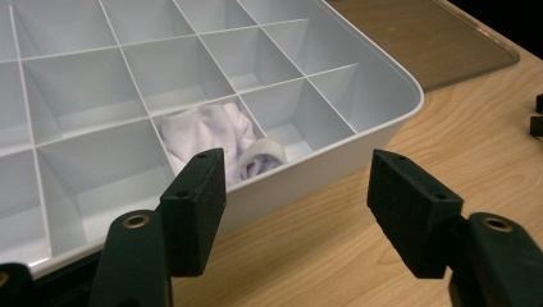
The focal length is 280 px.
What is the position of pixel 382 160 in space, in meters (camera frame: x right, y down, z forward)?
(0.039, 0.002, 0.097)

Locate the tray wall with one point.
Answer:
[301, 175]

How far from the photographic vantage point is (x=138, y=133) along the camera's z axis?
0.218 meters

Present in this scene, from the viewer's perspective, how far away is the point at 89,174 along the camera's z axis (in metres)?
0.223

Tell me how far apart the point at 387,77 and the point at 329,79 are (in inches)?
2.18

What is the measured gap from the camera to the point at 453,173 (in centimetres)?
33.0

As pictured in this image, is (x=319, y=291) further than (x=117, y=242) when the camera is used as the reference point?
Yes

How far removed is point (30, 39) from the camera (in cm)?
27.7

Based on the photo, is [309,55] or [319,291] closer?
[319,291]

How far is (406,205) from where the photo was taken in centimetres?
8.4

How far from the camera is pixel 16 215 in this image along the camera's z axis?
21.4 centimetres

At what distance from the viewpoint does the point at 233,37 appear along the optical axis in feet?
0.988

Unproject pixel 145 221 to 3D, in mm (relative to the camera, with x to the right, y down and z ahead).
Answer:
(-31, 17, 69)

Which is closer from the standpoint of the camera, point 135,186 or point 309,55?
point 135,186

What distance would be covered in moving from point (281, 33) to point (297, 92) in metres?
0.088

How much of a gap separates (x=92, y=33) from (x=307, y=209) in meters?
0.298

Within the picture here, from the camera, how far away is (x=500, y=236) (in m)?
0.064

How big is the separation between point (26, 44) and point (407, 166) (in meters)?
0.345
